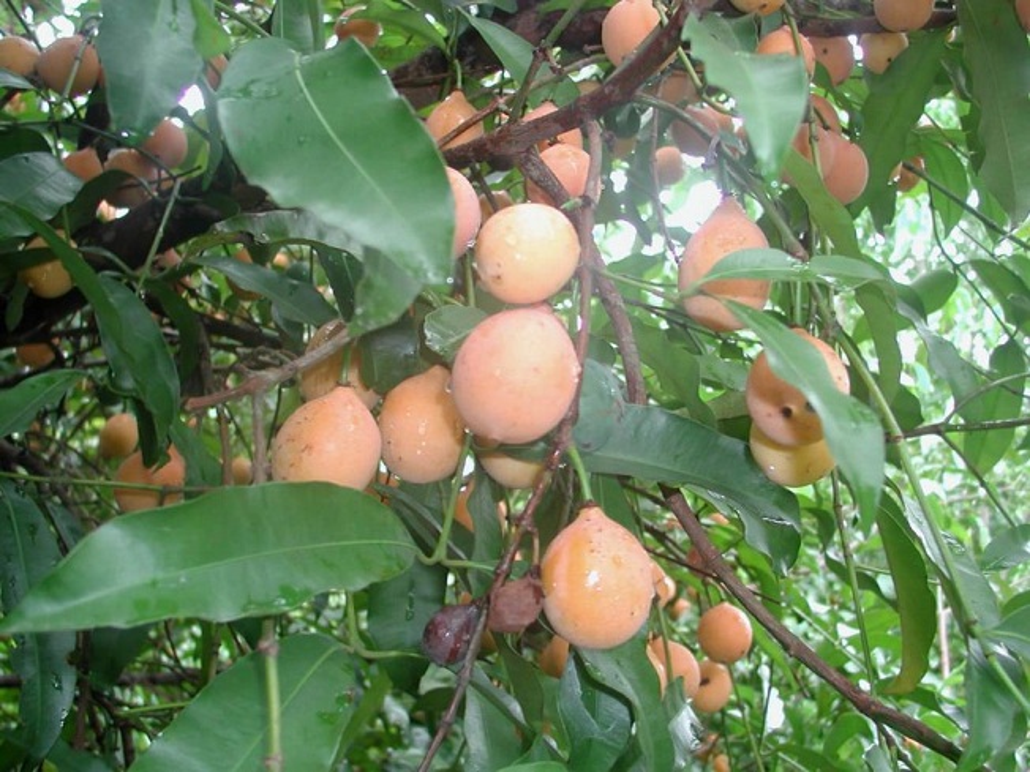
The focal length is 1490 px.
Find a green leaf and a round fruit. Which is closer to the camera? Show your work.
Green leaf: at (345, 163), depth ≈ 36.5 cm
Round fruit: at (596, 581), depth ≈ 40.9 cm
Compare the depths: 36.5 < 40.9
Closer: green leaf
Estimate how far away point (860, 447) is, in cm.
36.3
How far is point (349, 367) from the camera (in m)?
0.478
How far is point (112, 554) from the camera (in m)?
0.368
